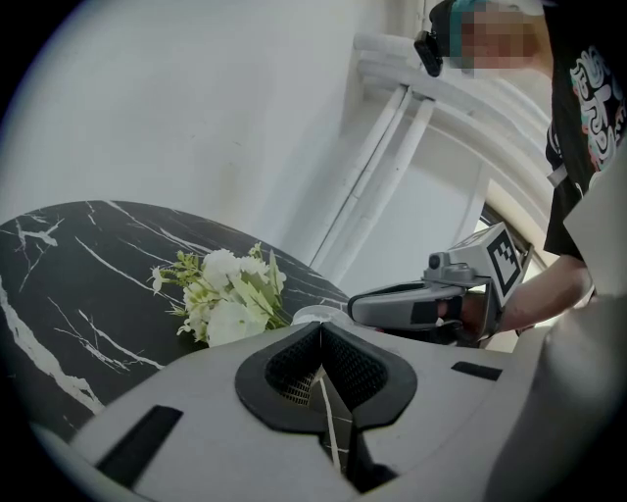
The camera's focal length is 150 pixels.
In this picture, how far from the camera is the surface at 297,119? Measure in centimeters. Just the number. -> 55.4
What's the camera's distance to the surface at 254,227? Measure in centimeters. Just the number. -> 72.3
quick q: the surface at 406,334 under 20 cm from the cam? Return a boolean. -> True
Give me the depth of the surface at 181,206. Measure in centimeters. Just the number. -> 37.2
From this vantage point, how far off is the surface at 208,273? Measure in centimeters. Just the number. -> 12.6
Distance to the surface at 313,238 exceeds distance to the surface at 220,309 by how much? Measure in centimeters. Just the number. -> 66.1
